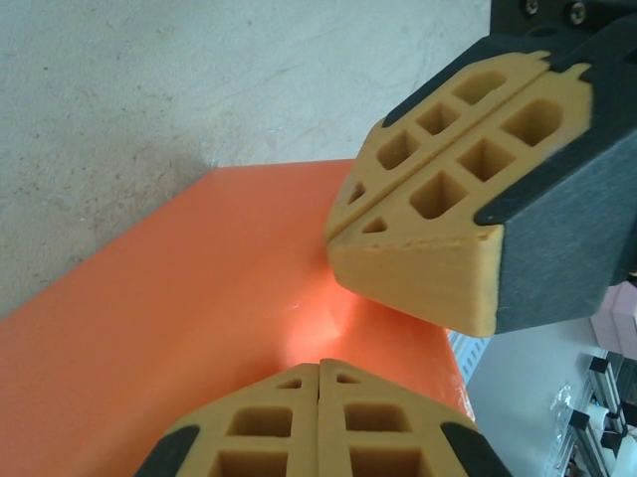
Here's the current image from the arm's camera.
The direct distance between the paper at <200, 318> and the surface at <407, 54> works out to 12.7 inches.
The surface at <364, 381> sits 3.1 inches from the camera.
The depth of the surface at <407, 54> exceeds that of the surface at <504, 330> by 9.9 inches.
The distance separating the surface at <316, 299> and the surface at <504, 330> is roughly 1.8 inches.
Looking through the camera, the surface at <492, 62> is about 3.6 inches away.
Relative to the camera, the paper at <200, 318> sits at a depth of 3.9 inches.
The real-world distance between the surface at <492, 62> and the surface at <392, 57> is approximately 10.4 inches.
